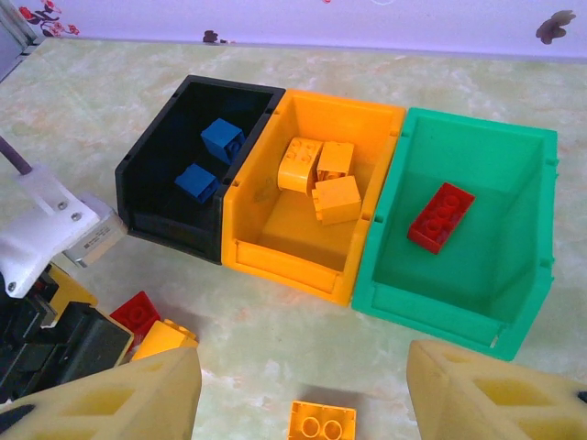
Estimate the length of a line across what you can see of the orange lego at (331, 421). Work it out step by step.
Real span: about 4.8 cm
Edge pixels: (289, 420), (355, 422)
Apparent span = sqrt((355 - 289)^2 + (422 - 420)^2) = 66 px
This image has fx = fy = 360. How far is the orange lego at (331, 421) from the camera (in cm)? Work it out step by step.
Depth = focal length * real span / apparent span = 360 * 4.8 / 66 = 26.2 cm
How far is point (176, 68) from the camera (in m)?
0.54
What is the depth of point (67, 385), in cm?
7.1
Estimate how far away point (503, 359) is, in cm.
25.3
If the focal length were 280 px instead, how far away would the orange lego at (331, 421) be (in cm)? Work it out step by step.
Depth = focal length * real span / apparent span = 280 * 4.8 / 66 = 20.4 cm
